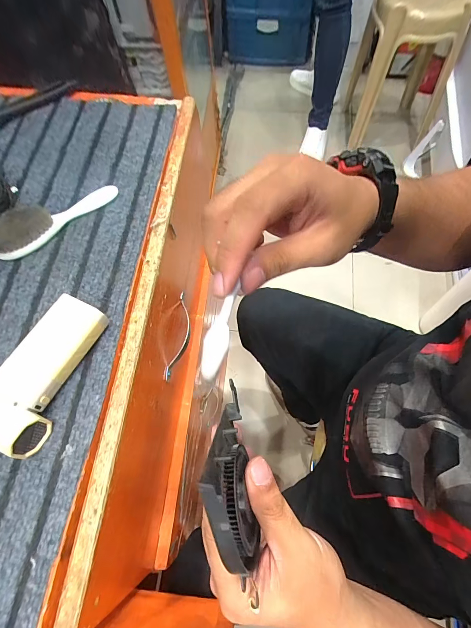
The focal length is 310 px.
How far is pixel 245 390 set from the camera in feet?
3.417

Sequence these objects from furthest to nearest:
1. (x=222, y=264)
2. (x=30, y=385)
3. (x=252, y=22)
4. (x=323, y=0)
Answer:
(x=252, y=22) > (x=323, y=0) > (x=30, y=385) > (x=222, y=264)

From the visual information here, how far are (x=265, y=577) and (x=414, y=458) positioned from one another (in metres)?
0.184

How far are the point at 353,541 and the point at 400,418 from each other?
195 millimetres

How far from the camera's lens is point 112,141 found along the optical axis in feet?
1.465

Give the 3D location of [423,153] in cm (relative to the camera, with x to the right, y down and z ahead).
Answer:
(83.7, -66.4, 150.8)

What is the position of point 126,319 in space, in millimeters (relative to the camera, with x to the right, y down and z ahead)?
(-110, 13, 323)

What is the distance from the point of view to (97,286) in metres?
0.338

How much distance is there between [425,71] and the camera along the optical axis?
5.381 ft

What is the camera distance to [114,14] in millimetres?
838

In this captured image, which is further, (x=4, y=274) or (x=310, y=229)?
(x=4, y=274)

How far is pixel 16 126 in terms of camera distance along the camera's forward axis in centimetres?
46.7

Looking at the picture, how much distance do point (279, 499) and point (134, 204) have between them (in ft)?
1.157

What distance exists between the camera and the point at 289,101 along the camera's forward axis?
6.216ft

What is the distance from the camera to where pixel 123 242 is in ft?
1.198

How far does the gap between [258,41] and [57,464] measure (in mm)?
2303

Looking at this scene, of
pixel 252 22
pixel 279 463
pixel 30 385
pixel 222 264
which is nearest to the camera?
pixel 222 264

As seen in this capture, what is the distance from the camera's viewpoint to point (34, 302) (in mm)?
333

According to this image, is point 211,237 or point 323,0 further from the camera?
point 323,0

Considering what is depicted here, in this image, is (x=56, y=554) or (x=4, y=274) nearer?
(x=56, y=554)

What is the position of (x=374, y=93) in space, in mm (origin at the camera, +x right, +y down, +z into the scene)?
(591, -872, 1492)

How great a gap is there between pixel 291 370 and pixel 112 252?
395 millimetres

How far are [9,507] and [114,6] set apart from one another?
989 mm
